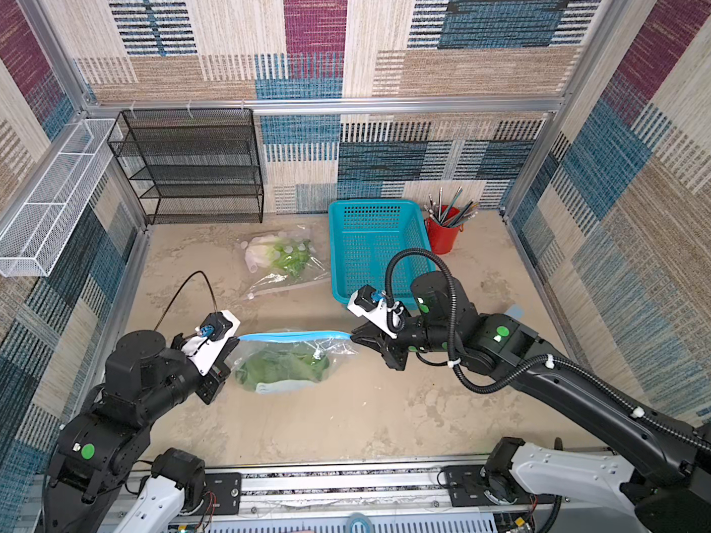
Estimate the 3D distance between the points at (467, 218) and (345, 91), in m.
0.461
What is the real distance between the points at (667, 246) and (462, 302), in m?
0.480
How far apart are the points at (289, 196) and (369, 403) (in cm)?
66.1
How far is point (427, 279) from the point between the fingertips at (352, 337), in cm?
20.2
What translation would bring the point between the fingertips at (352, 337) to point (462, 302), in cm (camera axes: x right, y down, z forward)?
13.8, -8.6, -16.4
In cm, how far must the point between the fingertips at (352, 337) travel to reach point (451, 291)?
23.7
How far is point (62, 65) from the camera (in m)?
0.852
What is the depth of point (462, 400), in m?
0.864
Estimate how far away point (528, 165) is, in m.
1.100
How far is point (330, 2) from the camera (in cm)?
78.6
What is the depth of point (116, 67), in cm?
88.5
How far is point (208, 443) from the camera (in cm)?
81.5
